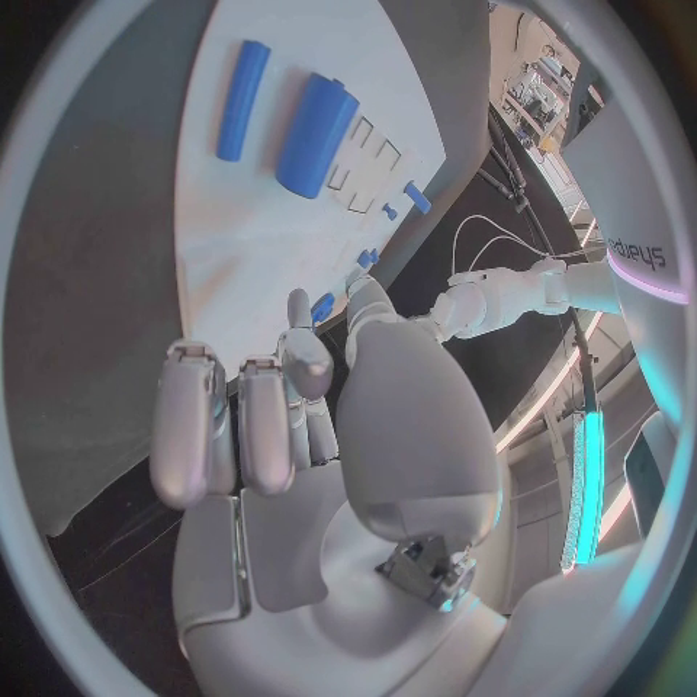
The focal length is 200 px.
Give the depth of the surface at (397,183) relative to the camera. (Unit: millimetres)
It's 225 mm away.

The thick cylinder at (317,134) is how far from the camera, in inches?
That's 3.4 in.

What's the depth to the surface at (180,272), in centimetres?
Around 10.8 cm.

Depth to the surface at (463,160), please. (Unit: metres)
0.328 m or so.

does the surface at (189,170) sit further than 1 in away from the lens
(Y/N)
Y

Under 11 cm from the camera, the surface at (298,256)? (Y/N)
N

